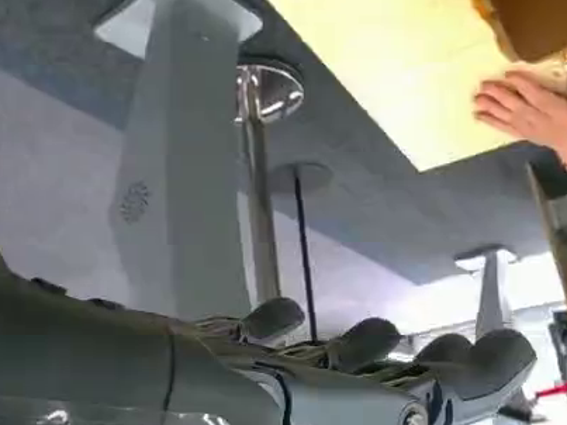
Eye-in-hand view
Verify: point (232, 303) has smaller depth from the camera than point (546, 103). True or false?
False.

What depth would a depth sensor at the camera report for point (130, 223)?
1240 mm.

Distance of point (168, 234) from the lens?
1152 mm.

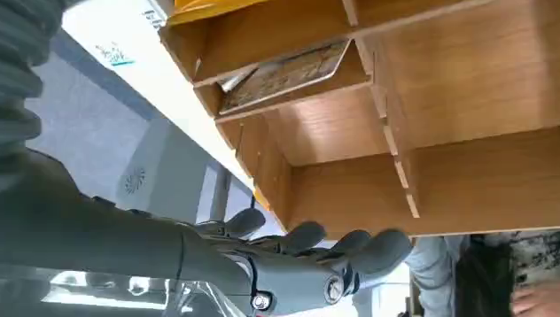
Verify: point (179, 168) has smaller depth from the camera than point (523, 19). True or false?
False.

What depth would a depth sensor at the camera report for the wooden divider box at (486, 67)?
207 mm.

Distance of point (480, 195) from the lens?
225 mm.

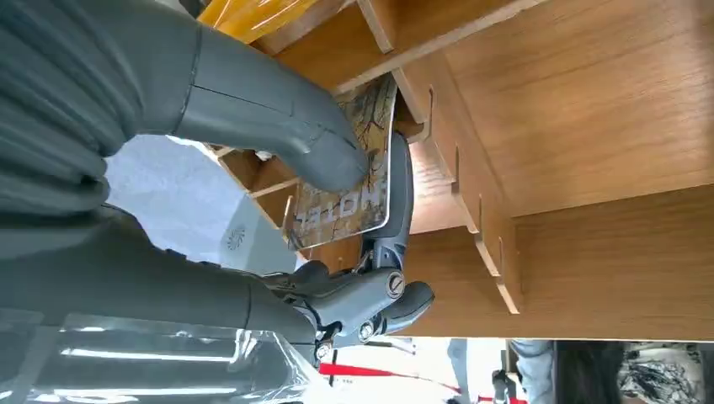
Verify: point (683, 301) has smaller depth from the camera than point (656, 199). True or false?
True.

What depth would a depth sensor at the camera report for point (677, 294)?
159 mm.

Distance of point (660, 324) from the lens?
158 mm.

